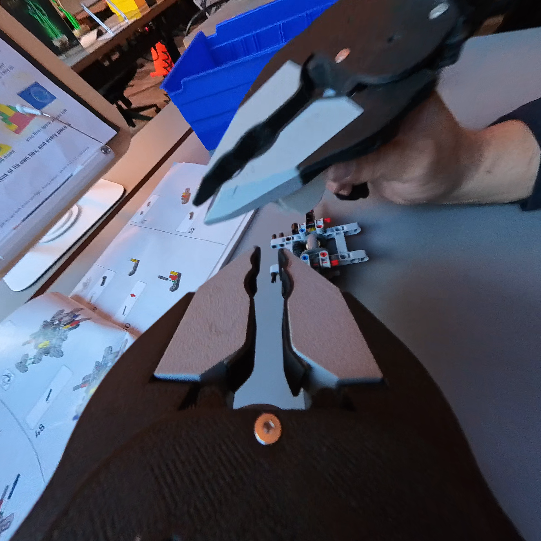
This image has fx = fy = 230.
### How much is the distance from the table @ (439, 292) to the booklet @ (164, 254)? Answer in a sentence.
That's roughly 286 millimetres.

### How much is the distance from the spot at (512, 387) to the spot at (304, 373)? Answer in a sentence.
That's roughly 161 millimetres.

### How much is the distance from the spot at (177, 39) to the spot at (339, 403)? Answer in a sentence.
That's roughly 3441 millimetres.

### How much is the distance from the spot at (382, 32) to the spot at (459, 365)? Answer in a sentence.
That's roughly 199 millimetres.

